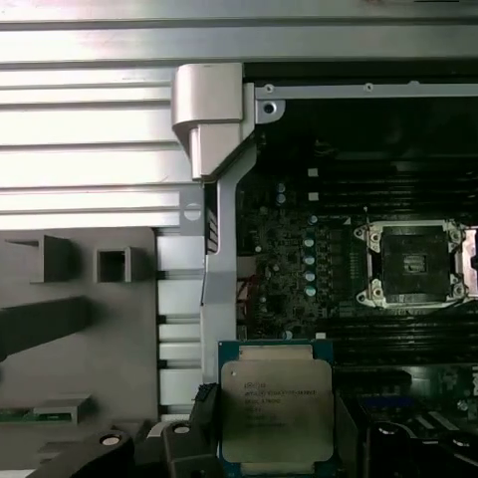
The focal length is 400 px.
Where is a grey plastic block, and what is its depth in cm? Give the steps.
Pixel: (54, 251)
Edge pixels: (39, 240), (45, 282)
Size in pixels = sqrt((45 - 39)**2 + (282 - 240)**2) = 42 px
Actual size ~ 3.5 cm
Depth = focal length * actual size / size in pixels = 400 * 3.5 / 42 = 33.3 cm
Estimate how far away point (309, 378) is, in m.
0.150
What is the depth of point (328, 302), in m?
0.338
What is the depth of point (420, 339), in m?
0.334
